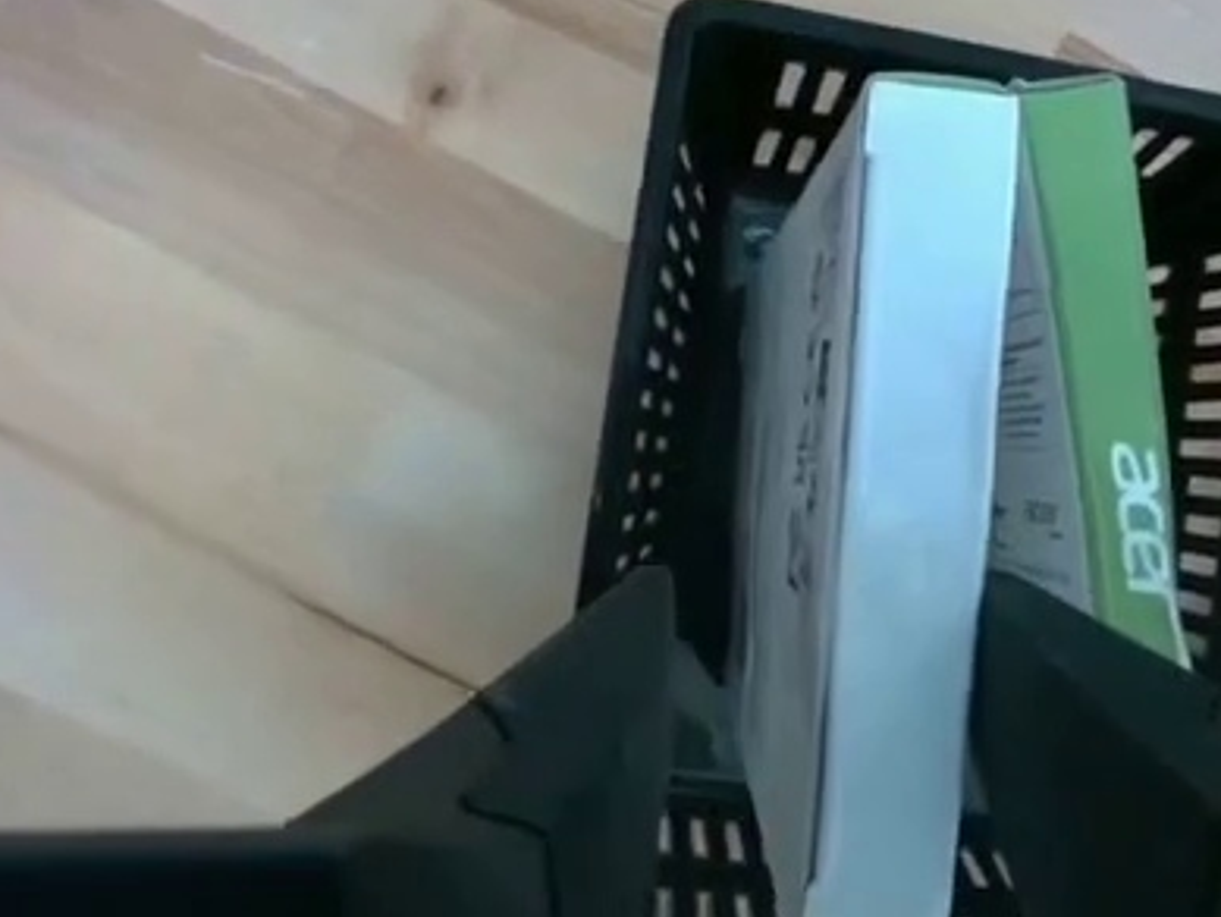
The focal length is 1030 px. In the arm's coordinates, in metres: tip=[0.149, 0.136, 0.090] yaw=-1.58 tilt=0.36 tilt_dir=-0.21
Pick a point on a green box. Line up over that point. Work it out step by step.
Green box: at (1097, 359)
Going straight down, the gripper lands at: (834, 622)
Error right in the image ~ 0.037 m
Error up in the image ~ 0.029 m
Image right, in the arm's axes = (cos(yaw), sin(yaw)) = (cos(-1.58), sin(-1.58)) = (-0.009, -1.000)
Image up, in the arm's axes = (-sin(yaw), cos(yaw)) = (1.000, -0.009)
Move = error right * image right + error up * image up = 0.037 * (-0.009, -1.000) + 0.029 * (1.000, -0.009) = (0.029, -0.037) m
New position = tip + move = (0.149, 0.136) + (0.029, -0.037) = (0.178, 0.099) m
Length of the move = sqrt(0.029**2 + (-0.037)**2) = 0.047 m
Already lined up (within 0.02 m)? 0.047 >= 0.02, so no
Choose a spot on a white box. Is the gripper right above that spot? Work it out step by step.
White box: at (877, 485)
Going straight down, the gripper lands at: (834, 622)
Error right in the image ~ 0.002 m
Error up in the image ~ 0.015 m
Image right, in the arm's axes = (cos(yaw), sin(yaw)) = (cos(-1.58), sin(-1.58)) = (-0.009, -1.000)
Image up, in the arm's axes = (-sin(yaw), cos(yaw)) = (1.000, -0.009)
Move = error right * image right + error up * image up = 0.002 * (-0.009, -1.000) + 0.015 * (1.000, -0.009) = (0.015, -0.002) m
New position = tip + move = (0.149, 0.136) + (0.015, -0.002) = (0.164, 0.134) m
Length of the move = sqrt(0.015**2 + (-0.002)**2) = 0.015 m
Lined up (within 0.02 m)? 0.015 < 0.02, so yes
